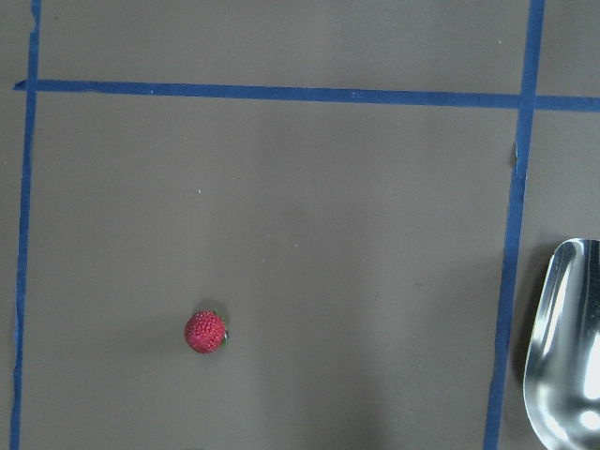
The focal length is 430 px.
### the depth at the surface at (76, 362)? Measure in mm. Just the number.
374

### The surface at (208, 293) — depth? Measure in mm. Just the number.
352

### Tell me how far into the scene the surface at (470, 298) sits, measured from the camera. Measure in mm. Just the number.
318

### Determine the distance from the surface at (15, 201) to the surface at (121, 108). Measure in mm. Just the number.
128

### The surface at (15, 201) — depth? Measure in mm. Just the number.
379

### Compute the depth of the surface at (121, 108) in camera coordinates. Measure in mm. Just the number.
359

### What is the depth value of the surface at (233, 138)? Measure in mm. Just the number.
344

